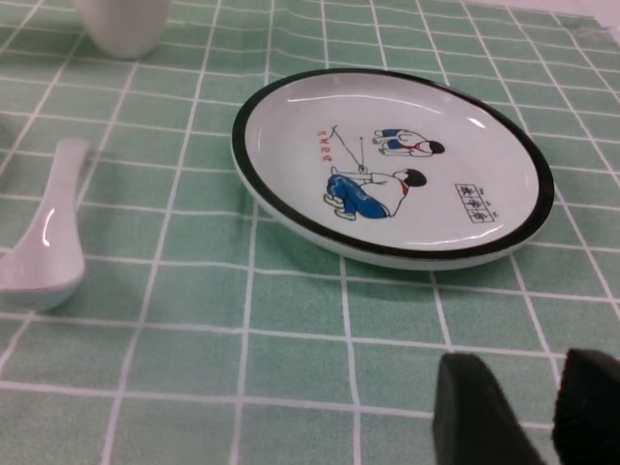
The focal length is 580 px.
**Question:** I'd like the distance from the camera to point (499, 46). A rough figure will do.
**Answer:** 21 in.

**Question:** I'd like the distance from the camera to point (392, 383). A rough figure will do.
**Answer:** 10 in.

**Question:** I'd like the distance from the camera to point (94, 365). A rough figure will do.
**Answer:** 10 in.

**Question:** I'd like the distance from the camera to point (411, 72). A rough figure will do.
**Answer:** 18 in.

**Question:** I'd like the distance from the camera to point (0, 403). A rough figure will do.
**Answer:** 9 in.

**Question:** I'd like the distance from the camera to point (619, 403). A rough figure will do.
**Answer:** 4 in.

